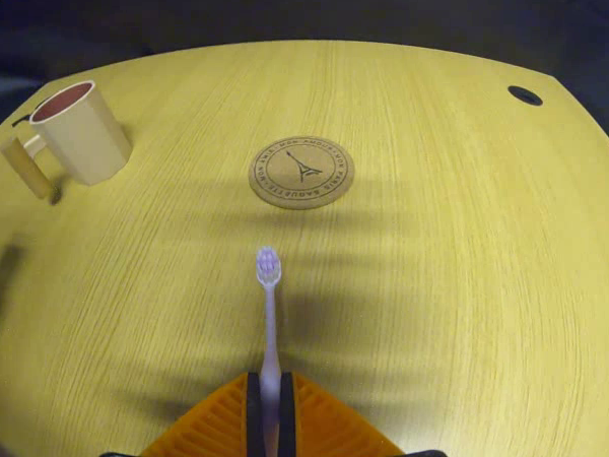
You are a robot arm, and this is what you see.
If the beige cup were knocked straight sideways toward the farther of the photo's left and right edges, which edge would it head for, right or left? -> right
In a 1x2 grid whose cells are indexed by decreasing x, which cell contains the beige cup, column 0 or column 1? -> column 1
